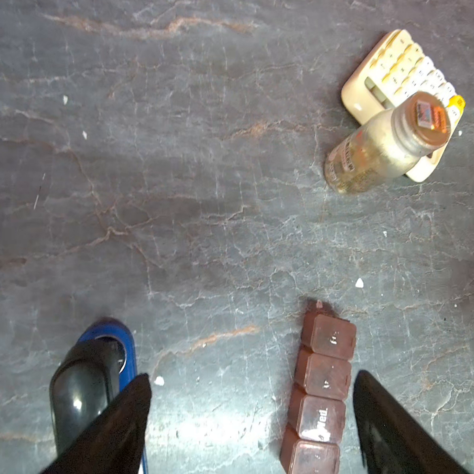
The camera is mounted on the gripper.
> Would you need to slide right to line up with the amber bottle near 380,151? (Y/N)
Y
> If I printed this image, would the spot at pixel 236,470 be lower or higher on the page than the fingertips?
lower
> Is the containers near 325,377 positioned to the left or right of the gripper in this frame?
right
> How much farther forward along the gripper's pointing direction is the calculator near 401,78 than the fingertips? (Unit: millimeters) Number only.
262
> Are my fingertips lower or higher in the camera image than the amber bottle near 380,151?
lower
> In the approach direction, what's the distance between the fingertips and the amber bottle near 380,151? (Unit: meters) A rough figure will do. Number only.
0.15
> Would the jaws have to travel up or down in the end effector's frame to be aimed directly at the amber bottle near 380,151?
up
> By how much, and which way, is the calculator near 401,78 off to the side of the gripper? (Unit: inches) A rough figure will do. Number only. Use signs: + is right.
+6
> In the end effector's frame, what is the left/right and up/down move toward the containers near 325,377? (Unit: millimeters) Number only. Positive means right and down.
[+60, +101]
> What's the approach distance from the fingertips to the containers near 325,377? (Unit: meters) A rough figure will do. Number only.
0.08
